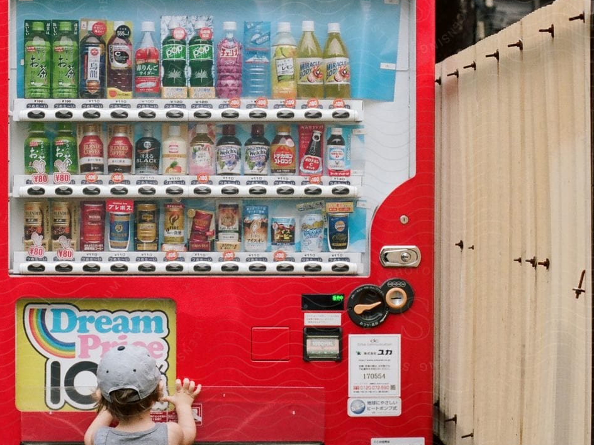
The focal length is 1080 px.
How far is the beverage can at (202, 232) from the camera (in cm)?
409.8
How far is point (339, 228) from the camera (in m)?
4.047
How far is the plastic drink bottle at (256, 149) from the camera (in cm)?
413.3
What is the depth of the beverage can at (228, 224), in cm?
411.3
